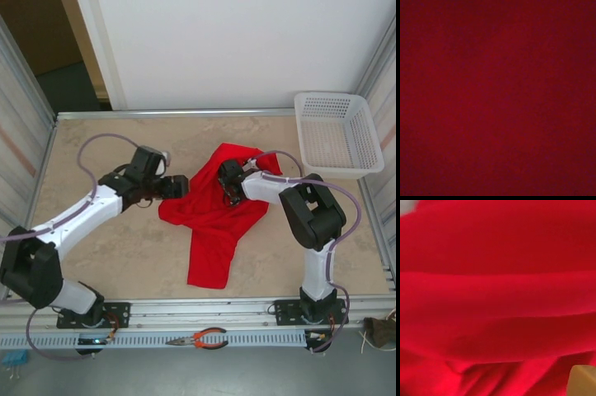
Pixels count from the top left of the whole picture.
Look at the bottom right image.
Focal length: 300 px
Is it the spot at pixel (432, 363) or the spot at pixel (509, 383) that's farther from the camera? The spot at pixel (509, 383).
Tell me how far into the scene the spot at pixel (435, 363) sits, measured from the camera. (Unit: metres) 0.176 metres.
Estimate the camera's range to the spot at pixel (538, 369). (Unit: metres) 0.215 metres.
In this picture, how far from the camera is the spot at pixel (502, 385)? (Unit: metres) 0.205 metres.
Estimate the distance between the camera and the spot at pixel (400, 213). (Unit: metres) 0.225 metres.
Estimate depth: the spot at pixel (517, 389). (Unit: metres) 0.208 metres.
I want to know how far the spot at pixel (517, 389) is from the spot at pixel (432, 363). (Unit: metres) 0.063 metres.
